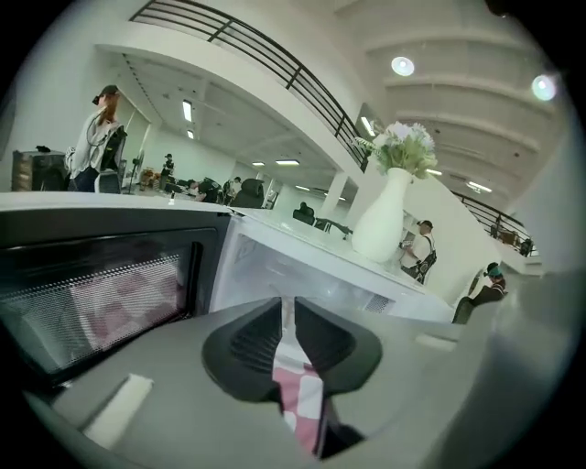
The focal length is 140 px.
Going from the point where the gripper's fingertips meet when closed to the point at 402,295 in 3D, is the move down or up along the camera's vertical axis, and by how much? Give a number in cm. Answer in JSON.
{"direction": "down", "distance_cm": 4.8}

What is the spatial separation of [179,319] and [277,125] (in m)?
2.99

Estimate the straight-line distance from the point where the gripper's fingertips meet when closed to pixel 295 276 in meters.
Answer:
0.39

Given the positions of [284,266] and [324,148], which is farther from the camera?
[324,148]

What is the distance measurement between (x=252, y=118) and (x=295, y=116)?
89.8 cm

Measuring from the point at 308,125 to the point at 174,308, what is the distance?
2.87 meters

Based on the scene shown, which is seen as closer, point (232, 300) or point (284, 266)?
point (232, 300)

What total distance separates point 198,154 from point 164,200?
5083 millimetres

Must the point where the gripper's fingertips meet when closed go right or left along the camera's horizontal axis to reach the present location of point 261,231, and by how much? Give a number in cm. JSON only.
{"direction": "left", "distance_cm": 5.1}

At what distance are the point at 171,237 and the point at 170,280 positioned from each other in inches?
3.12

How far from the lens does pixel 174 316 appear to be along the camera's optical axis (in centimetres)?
16.3

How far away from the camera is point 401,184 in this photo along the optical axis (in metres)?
0.23

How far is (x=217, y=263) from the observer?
0.20 m

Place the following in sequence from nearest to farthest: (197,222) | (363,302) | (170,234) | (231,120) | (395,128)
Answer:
(170,234), (197,222), (395,128), (363,302), (231,120)

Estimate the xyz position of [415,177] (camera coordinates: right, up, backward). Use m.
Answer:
(0.272, 0.122, -0.230)

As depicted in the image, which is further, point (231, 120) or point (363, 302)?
point (231, 120)

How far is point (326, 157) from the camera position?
2.77 m

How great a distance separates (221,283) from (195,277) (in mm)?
61

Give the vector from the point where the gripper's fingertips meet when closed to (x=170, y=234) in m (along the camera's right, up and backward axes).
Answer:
(-0.123, 0.052, 0.002)

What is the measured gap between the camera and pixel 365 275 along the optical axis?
0.18 metres

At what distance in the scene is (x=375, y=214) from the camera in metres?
0.25

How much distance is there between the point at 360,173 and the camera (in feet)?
11.25

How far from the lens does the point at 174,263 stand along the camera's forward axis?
5.53 inches

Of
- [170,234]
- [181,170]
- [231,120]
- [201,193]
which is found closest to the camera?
[170,234]

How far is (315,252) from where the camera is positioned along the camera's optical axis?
0.19m

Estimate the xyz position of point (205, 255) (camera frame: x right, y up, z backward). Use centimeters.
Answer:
(-11.5, -3.0, -16.9)

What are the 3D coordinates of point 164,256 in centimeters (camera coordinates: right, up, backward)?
(-14.2, -2.7, -12.3)
